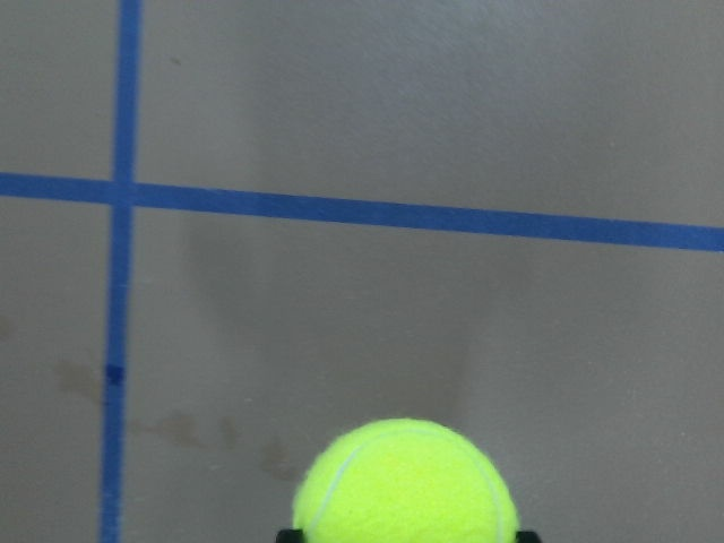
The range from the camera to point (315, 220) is 22.6 cm.
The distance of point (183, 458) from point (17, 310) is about 10.0 cm.
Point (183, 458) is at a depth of 23.4 cm.
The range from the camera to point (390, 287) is 22.6 cm.
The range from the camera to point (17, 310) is 23.4 cm.
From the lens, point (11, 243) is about 23.2 cm away.
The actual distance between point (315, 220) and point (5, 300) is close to 14.5 cm.
